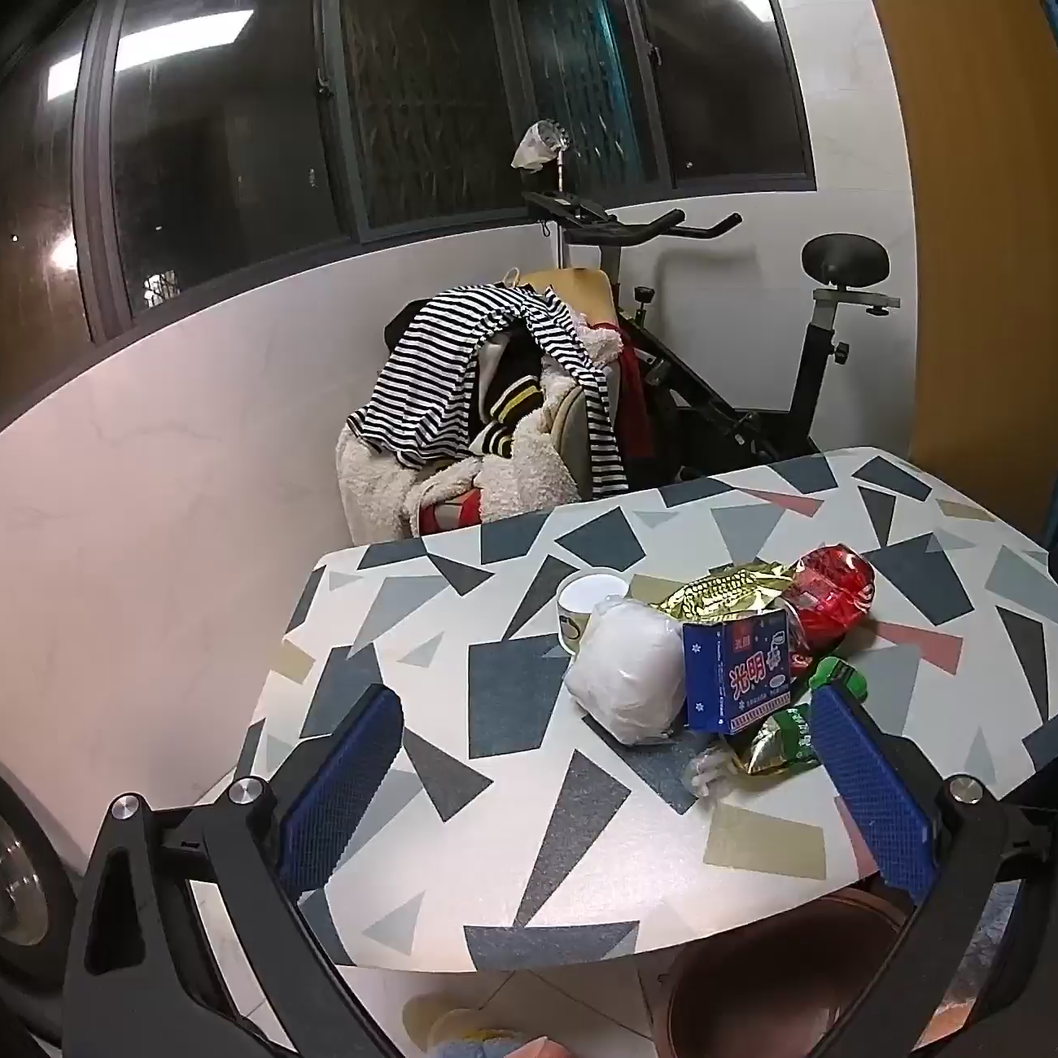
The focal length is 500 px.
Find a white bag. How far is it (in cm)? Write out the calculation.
Position in the image: (625, 674)
Edges: (607, 729), (657, 611)
Apparent span = sqrt((657 - 607)^2 + (729 - 611)^2) = 128 px
Physical span: about 10.0 cm
Distance = focal length * physical span / apparent span = 500 * 10.0 / 128 = 39.1 cm
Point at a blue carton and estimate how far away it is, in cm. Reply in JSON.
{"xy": [737, 662], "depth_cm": 33.1}
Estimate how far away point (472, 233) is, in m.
1.25
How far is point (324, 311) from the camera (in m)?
0.97
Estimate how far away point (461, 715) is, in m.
0.43
